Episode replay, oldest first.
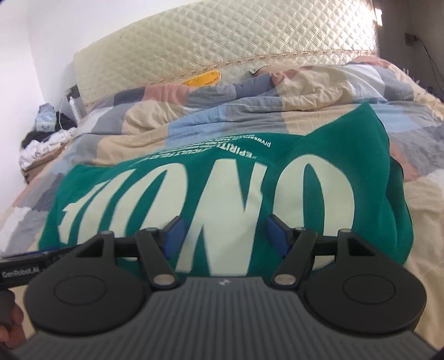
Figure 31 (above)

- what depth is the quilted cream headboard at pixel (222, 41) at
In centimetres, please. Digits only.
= 85.2
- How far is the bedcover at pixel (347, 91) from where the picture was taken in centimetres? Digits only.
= 52.7
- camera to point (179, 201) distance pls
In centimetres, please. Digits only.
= 15.8
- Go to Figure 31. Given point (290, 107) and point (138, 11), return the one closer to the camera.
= point (290, 107)
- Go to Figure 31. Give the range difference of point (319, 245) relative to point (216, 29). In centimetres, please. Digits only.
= -73.7
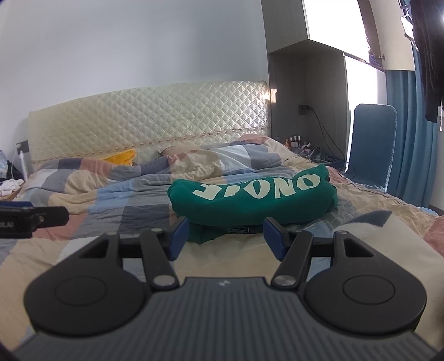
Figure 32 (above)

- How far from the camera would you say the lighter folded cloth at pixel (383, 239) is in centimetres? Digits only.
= 30.7
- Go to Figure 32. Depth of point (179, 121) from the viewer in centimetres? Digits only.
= 129.5
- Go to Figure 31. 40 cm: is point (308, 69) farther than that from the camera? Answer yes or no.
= Yes.
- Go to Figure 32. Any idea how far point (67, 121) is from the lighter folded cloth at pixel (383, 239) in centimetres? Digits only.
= 162.6
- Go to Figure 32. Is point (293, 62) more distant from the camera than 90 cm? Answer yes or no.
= Yes.
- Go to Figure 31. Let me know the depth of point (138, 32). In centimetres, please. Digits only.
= 81.5
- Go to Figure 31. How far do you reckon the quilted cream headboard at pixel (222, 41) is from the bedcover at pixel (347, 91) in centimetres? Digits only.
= 63.6
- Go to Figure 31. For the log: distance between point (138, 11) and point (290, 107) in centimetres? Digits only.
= 102.0
